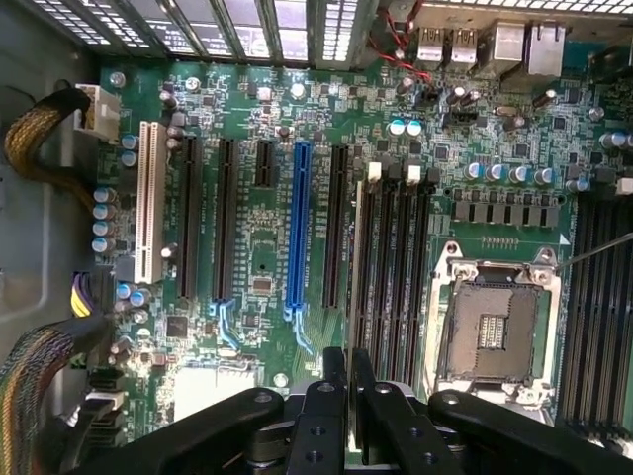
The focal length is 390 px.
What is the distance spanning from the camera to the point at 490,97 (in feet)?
0.713

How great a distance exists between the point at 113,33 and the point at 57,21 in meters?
0.022

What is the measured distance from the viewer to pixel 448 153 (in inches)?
8.63

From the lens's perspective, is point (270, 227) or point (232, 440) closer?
point (232, 440)

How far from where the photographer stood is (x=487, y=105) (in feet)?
0.716

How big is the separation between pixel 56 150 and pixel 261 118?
0.105 meters

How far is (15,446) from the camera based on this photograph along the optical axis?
143mm

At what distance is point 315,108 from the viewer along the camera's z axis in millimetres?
217

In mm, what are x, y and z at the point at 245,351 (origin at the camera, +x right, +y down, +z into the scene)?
(-40, 63, 225)

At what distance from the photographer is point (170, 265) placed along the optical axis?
221mm

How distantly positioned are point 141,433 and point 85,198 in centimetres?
13.9

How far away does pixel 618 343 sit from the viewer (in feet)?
0.742

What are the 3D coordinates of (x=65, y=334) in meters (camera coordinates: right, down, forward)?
(-0.099, 0.037, 0.153)

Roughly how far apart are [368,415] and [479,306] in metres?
0.145

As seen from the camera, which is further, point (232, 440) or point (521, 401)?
point (521, 401)

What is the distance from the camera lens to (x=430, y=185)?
207mm

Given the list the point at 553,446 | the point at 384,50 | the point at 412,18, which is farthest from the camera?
the point at 384,50

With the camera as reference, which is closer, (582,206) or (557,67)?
(557,67)

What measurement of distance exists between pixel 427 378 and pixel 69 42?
0.866 feet

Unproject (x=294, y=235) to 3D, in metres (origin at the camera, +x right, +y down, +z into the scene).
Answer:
(-0.012, -0.004, 0.212)

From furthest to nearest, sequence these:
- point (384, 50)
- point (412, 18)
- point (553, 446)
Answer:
point (384, 50) > point (412, 18) > point (553, 446)

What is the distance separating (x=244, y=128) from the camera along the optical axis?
0.713 ft

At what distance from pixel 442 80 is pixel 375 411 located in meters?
0.186
